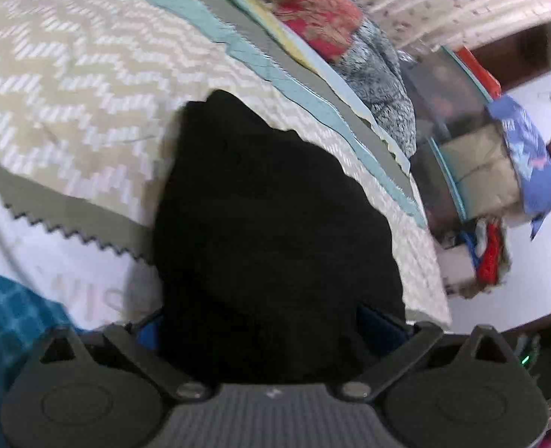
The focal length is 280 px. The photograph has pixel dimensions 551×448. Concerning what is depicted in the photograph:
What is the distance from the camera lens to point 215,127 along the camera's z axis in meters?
0.152

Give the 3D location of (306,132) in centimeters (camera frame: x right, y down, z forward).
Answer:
(4.0, -11.8, 34.8)

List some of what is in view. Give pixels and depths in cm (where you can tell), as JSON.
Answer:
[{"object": "black pants", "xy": [267, 216]}, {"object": "patterned bedspread", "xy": [60, 96], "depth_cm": 10.8}]

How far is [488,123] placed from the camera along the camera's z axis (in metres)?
0.799

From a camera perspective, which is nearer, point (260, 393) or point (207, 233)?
point (260, 393)

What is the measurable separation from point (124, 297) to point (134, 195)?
5.3 centimetres

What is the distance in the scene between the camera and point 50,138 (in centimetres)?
10.0

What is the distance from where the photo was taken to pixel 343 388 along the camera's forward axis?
0.058 metres

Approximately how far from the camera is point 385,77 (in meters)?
0.711

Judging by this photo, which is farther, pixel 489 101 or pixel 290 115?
pixel 489 101

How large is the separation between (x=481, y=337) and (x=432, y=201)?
953 millimetres

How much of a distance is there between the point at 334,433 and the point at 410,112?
983mm

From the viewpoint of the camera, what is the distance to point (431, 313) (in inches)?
18.34

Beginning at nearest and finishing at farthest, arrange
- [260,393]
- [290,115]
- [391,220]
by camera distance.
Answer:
1. [260,393]
2. [290,115]
3. [391,220]

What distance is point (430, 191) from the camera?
2.927 feet

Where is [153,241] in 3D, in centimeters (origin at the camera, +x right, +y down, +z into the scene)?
(-6.0, 0.8, 12.9)

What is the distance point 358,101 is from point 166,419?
2.438 ft

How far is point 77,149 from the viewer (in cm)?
11.2
